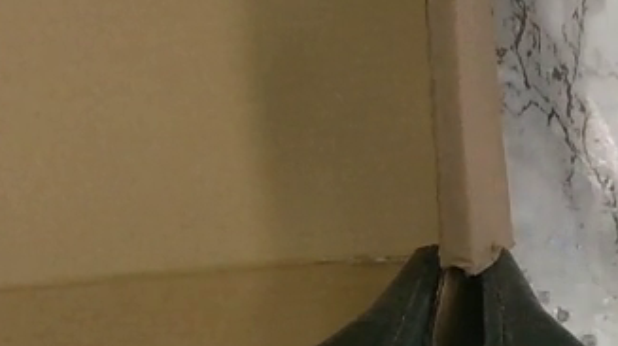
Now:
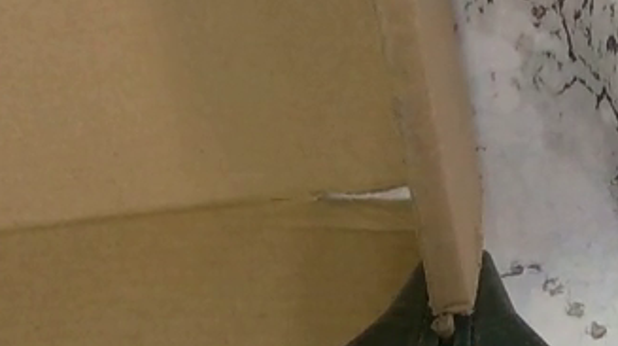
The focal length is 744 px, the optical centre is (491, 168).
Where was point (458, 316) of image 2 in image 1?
on the gripper
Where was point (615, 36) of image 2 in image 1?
[558, 68]
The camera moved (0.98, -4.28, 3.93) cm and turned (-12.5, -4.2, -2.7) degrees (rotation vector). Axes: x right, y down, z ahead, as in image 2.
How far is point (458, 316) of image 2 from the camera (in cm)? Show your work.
In image 1: it moves with the camera, so can't triangulate
Depth by eye ≈ 10.4 cm
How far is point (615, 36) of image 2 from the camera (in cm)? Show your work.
In image 1: (558, 68)
Lens distortion: small
With the camera's turn undone = (558, 68) rotated by (12.5, 4.2, 2.7) degrees = (628, -102)
Disparity in y = -102 - 36 = -138 px
Pixels from centre = -102 - 168 = -270 px
Depth = (focal length · move down - pixels from centre · move ahead) / disparity = (744 · (-4.28) - (-270) · 3.93) / (-138) = (-3184.32 - (-1061.1)) / (-138) = -2123.22 / (-138) = 15.4 cm
